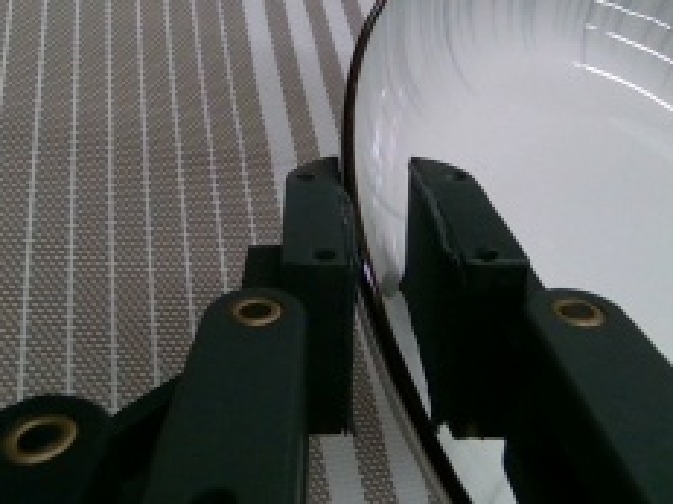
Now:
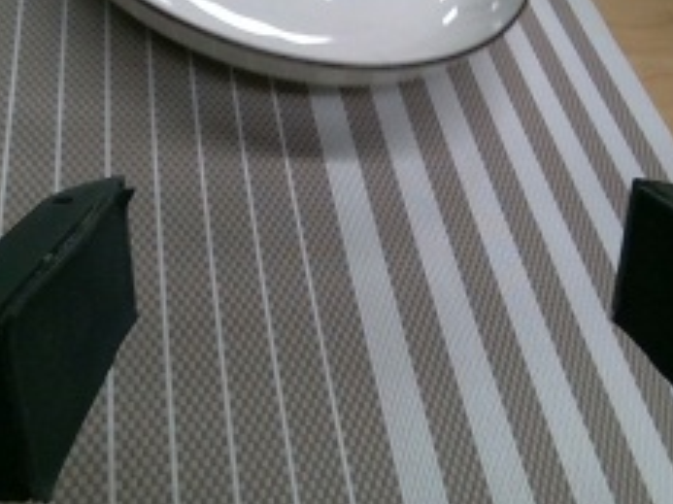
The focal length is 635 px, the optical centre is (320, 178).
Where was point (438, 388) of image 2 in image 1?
out of view
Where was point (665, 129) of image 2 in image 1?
hidden
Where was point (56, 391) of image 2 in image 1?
on the gripper
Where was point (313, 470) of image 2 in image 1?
out of view
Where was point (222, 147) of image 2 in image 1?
hidden
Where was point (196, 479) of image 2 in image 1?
out of view
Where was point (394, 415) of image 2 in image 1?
out of view
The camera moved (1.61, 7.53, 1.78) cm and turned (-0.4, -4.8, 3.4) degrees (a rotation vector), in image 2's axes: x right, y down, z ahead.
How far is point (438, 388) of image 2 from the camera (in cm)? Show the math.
Match in image 1: out of view, so can't triangulate
Depth by eye ≈ 16.2 cm
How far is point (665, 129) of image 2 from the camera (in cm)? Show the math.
Match in image 1: hidden, so can't triangulate
Depth by eye ≈ 25.4 cm
